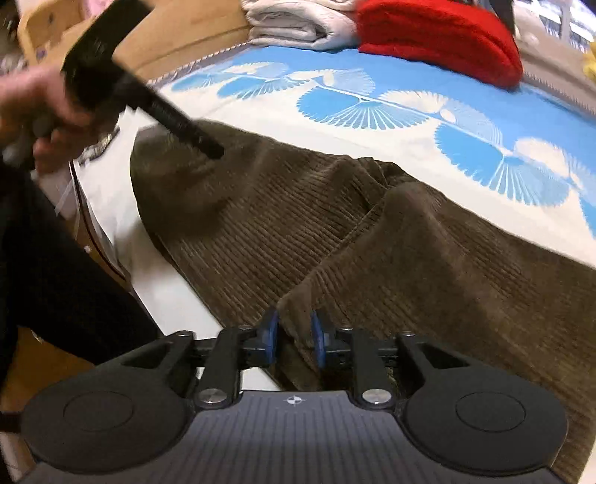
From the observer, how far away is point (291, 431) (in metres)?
0.05

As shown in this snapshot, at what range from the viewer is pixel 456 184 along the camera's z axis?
328 millimetres

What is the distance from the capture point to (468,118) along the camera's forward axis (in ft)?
1.47

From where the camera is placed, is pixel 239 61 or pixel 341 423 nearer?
pixel 341 423

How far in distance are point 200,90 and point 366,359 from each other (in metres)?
0.86

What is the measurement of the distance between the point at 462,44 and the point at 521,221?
0.68m

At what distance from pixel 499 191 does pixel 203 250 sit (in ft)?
1.30

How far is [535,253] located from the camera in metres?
0.19

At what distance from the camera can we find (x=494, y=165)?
1.141 feet

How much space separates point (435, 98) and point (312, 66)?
1.305 feet

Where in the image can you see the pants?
(428, 245)

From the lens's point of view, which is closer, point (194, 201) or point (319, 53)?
point (194, 201)

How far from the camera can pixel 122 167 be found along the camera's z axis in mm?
470

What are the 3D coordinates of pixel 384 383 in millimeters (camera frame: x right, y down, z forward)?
(22, 33, 62)

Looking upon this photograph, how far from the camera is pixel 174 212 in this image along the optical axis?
12.61 inches

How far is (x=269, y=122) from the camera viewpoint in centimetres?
48.3

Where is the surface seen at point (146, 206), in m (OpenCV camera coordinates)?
(-0.198, -0.058, 0.329)

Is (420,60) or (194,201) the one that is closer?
(194,201)
